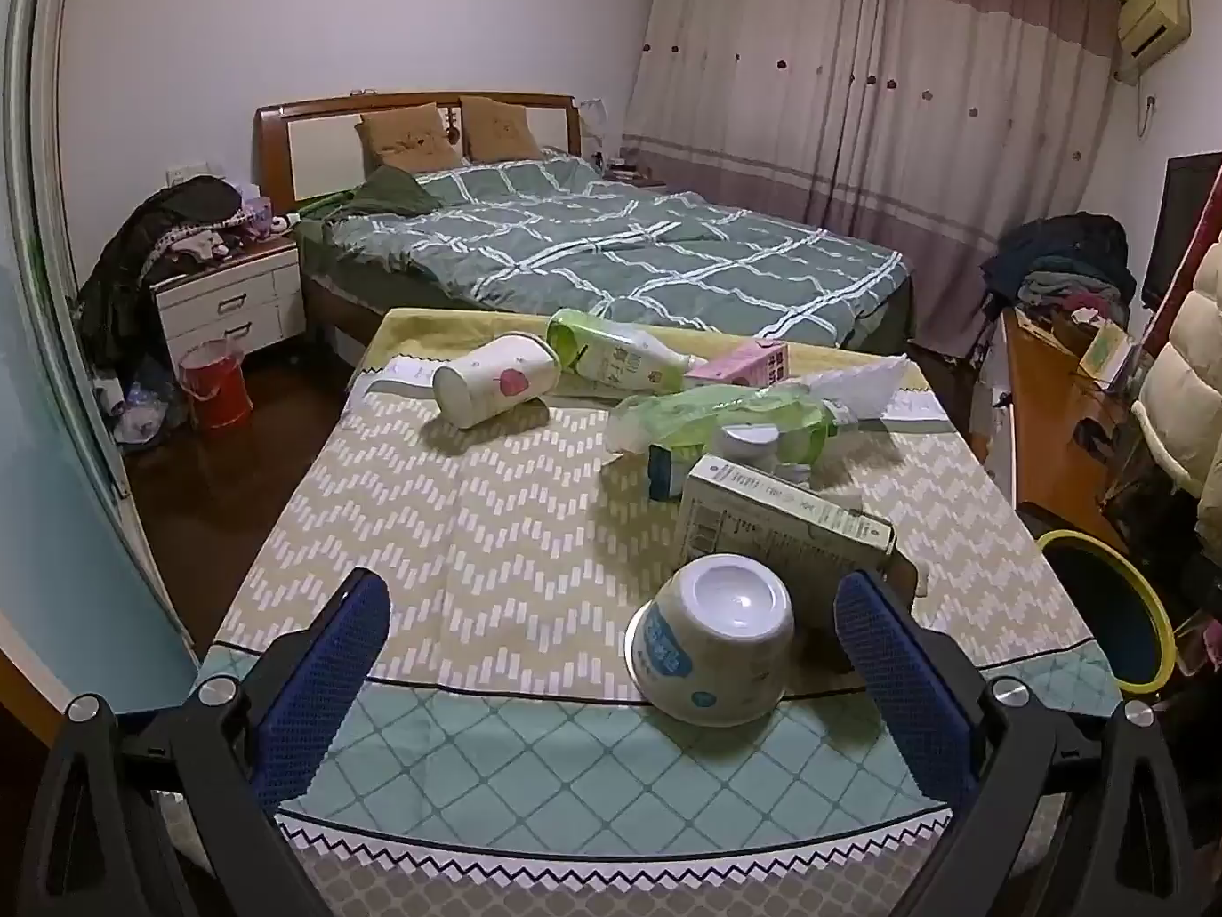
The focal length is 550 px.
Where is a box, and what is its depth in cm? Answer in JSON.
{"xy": [735, 508], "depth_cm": 29.6}
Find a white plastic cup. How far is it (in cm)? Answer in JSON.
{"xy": [508, 372], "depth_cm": 43.9}
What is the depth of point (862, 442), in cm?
49.2
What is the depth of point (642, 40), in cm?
317.3
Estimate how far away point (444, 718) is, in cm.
23.7
